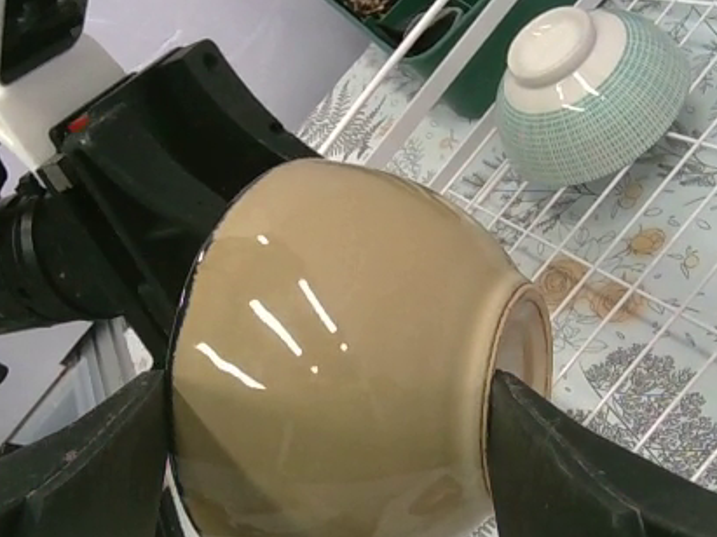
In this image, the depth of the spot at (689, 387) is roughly 35 centimeters.
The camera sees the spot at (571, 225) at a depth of 44 centimeters.
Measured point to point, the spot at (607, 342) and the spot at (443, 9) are 27 centimeters apart.
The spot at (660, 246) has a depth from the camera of 40 centimeters.
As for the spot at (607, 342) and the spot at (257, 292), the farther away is the spot at (607, 342).
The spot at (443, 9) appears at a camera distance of 51 centimeters.
